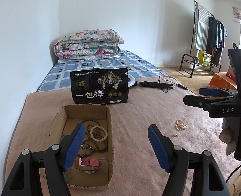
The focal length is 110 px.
| distance from camera to the red watch strap at <88, 163> | 20 centimetres. |
| the green pendant at <67, 177>-the cardboard box at <110, 127> closer to camera | The green pendant. |
| the spot at pixel <94, 4> camera depth | 109 centimetres. |
| estimated 3D distance, the red watch strap at <88, 163> to the green pendant at <67, 177> | 9 centimetres. |
| depth reading for the black snack bag at <100, 88> | 44 centimetres. |
| spatial distance the cardboard box at <110, 127> to the black snack bag at <100, 88> | 19 centimetres. |
